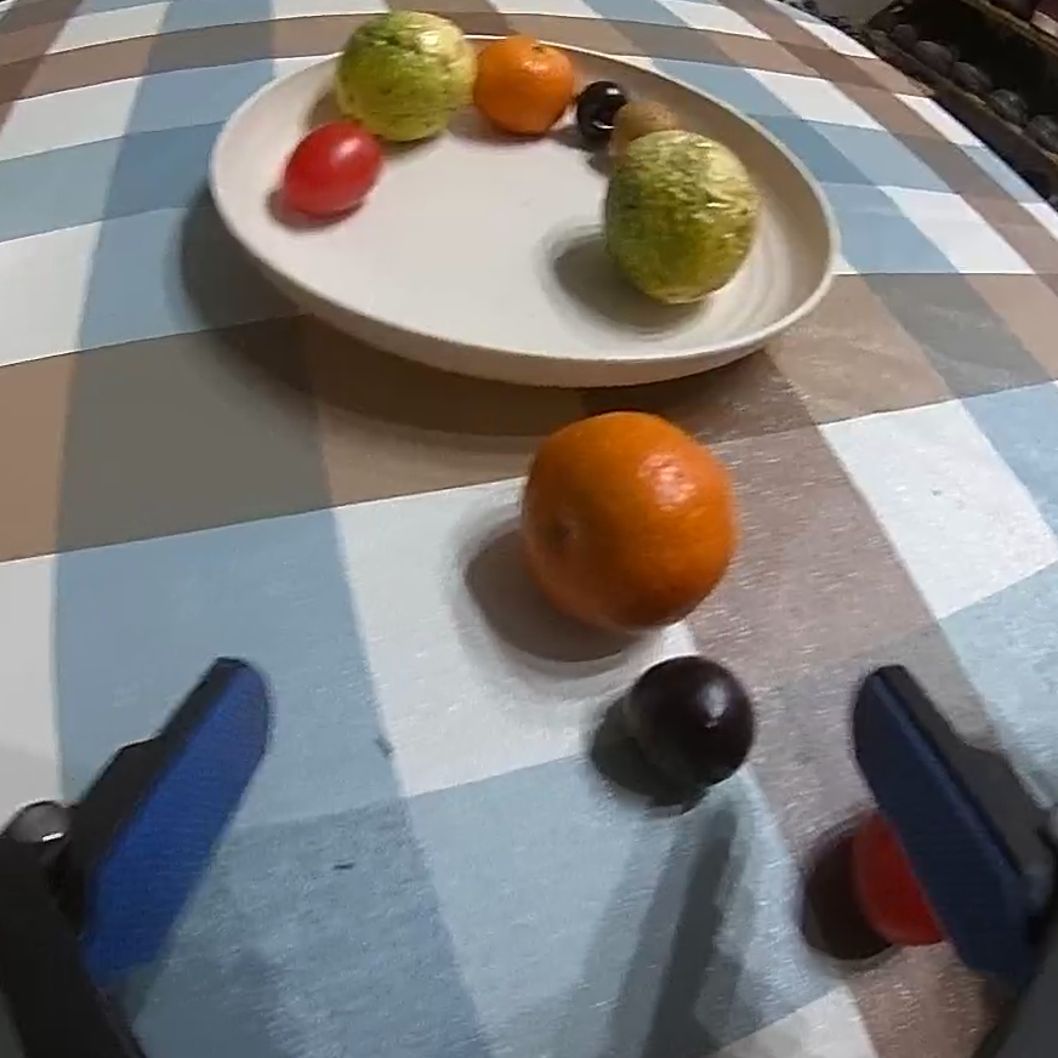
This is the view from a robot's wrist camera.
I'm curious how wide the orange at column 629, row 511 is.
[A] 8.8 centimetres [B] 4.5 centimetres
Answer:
B
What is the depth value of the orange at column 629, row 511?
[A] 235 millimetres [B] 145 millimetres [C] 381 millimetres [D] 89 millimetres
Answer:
B
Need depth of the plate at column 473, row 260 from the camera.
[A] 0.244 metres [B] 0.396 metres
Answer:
A
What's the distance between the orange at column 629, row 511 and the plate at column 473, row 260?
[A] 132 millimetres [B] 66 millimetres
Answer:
A
